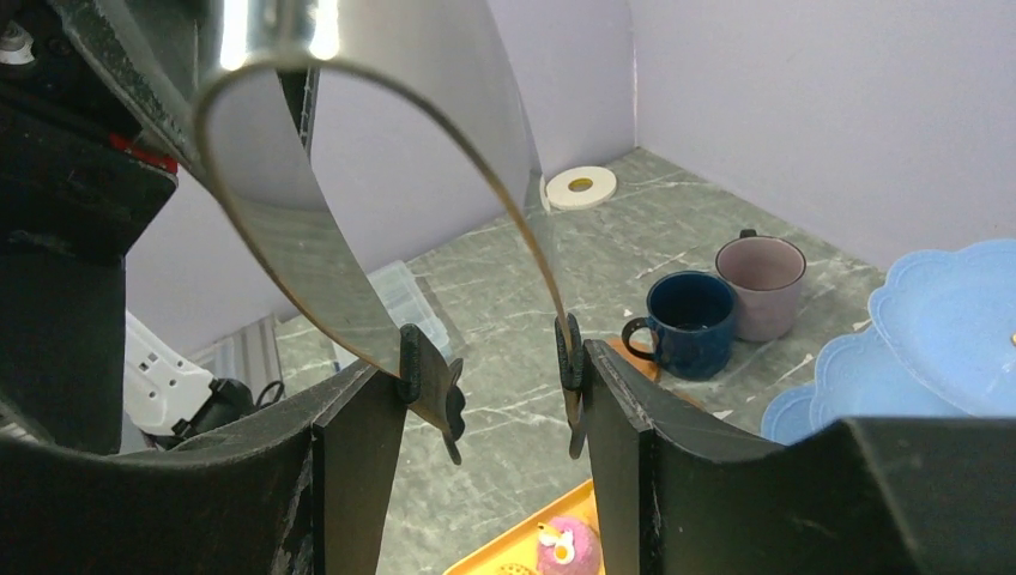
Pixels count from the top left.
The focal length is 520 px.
1. Test: the dark-blue mug near (689,300) width greater than 6 cm?
Yep.
2. So which is further, the yellow rectangular tray near (513,548) or the mauve mug near (760,262)? Reply in plain English.
Given the yellow rectangular tray near (513,548) and the mauve mug near (760,262), the farther one from the lens is the mauve mug.
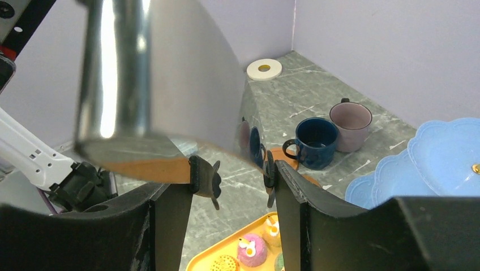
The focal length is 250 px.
3. So which is further, the mauve mug near (350,116) or the yellow rectangular tray near (224,248)? Reply in plain English.
Given the mauve mug near (350,116) and the yellow rectangular tray near (224,248), the farther one from the lens is the mauve mug.
